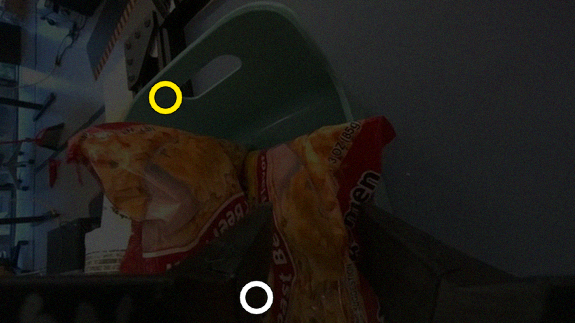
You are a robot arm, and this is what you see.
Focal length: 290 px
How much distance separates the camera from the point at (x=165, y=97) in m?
0.164 m

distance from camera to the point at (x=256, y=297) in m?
0.077 m

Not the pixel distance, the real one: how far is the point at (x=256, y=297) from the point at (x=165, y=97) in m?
0.130 m

